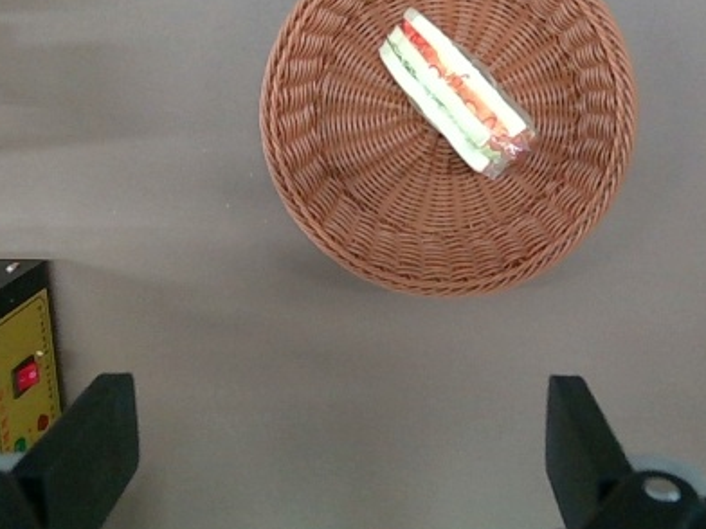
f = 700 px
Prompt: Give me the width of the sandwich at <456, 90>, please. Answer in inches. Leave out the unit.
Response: 2.0

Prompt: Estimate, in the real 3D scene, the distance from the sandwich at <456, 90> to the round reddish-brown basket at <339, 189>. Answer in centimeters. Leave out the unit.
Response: 15.6

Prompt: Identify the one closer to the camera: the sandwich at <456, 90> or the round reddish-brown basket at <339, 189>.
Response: sandwich

